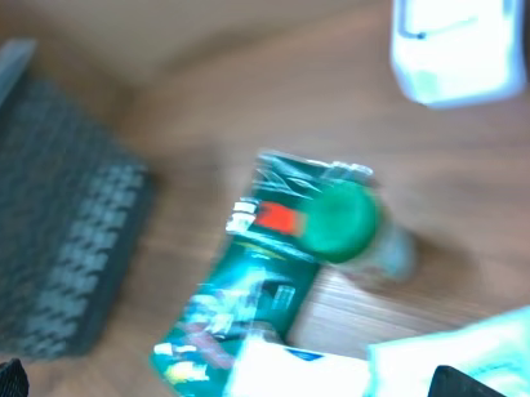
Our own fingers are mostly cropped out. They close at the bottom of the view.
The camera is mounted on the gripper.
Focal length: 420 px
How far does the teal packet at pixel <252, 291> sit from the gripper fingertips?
34.0 cm
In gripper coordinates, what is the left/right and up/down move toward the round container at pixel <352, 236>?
Right 9.2 cm and down 6.1 cm
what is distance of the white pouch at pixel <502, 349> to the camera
26.0 cm
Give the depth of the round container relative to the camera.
31.0 cm
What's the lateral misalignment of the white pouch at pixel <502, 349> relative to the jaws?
Right 17.2 cm
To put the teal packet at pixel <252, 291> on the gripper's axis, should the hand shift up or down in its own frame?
Down
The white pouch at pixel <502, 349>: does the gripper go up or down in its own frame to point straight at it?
Down
